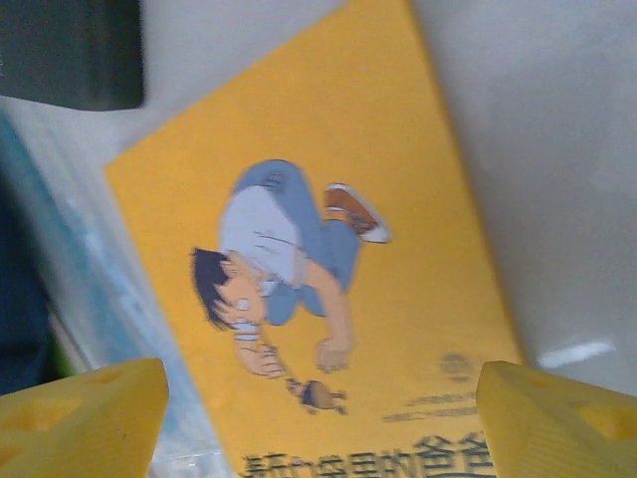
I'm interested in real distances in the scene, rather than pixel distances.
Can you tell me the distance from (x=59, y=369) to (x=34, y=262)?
0.078m

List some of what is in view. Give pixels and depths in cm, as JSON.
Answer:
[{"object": "yellow paperback book", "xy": [397, 149], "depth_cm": 11.4}]

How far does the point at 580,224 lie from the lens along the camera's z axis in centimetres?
10.2

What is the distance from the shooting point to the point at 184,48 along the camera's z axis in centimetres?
14.5

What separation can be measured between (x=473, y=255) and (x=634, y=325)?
44 millimetres

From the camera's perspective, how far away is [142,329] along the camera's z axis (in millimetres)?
207

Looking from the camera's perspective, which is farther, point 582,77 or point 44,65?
point 44,65

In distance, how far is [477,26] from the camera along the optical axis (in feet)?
0.331

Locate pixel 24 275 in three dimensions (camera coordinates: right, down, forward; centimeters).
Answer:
(-17.8, 2.2, 23.6)

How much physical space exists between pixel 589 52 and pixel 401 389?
0.115 meters

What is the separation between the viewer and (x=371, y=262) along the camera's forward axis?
0.130 m

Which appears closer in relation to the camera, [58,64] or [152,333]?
[58,64]

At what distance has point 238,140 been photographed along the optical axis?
0.137 metres

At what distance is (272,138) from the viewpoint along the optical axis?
13.1cm

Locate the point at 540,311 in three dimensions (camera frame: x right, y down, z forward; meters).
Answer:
(0.065, 0.021, 0.112)

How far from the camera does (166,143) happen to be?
15.1 centimetres

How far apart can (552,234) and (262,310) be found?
106mm

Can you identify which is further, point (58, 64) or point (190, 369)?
point (190, 369)
